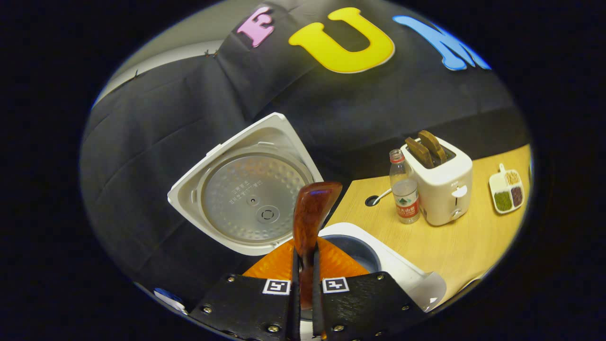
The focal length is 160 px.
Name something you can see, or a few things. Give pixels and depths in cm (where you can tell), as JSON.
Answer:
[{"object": "smooth white toaster", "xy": [441, 183]}, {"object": "rice cooker", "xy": [382, 254], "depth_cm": 16.2}, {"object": "pale wood-grain table", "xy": [464, 246]}, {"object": "wooden spoon", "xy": [310, 222], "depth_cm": 9.6}, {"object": "clear plastic bottle", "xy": [404, 187]}]

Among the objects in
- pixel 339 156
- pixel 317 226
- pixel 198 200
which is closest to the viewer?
pixel 317 226

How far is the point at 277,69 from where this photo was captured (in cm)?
47.4

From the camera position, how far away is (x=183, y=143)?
569 mm

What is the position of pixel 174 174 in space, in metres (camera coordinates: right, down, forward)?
(-0.621, 0.007, 0.534)

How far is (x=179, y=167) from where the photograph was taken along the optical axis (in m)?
0.551

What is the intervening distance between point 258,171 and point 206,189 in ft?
0.289

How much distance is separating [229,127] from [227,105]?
15.0 centimetres

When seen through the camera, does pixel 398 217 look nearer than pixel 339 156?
Yes

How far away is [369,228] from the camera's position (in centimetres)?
39.7

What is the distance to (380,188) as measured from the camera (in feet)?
1.726

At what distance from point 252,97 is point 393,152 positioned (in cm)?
67.5

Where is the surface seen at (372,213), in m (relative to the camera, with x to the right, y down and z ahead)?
(0.227, 0.149, 0.447)

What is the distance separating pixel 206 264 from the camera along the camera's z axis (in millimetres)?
558

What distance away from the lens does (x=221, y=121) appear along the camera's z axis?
0.677m

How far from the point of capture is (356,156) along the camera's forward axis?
564 mm

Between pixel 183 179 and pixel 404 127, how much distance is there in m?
0.584
